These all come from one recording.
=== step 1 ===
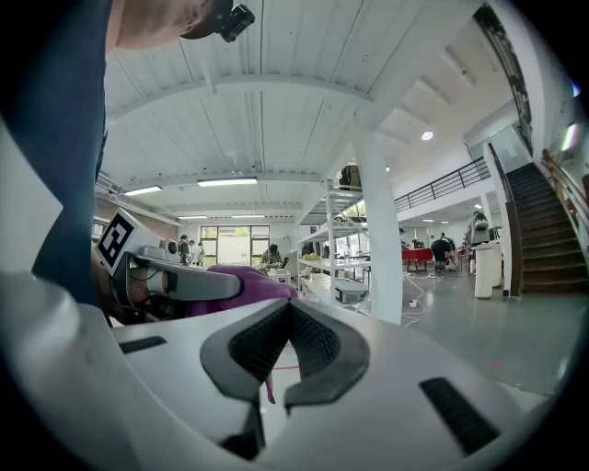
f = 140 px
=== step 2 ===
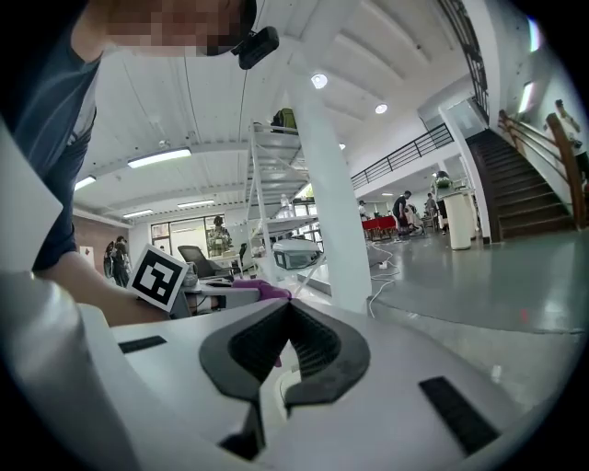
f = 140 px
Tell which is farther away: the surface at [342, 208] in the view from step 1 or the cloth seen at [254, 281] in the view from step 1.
surface at [342, 208] in the view from step 1
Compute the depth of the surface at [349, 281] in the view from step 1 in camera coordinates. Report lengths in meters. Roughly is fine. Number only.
1.4
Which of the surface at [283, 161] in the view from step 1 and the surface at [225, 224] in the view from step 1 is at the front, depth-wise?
surface at [283, 161] in the view from step 1
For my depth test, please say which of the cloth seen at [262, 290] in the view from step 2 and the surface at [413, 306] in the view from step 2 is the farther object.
surface at [413, 306] in the view from step 2
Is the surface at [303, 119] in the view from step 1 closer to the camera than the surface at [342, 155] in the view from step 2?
No.
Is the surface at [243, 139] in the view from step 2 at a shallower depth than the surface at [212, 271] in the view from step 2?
No.
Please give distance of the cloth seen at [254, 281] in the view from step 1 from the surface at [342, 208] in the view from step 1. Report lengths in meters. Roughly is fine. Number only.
2.2
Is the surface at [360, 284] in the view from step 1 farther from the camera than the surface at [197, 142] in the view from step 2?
No.
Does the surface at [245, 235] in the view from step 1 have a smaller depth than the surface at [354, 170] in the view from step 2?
Yes.
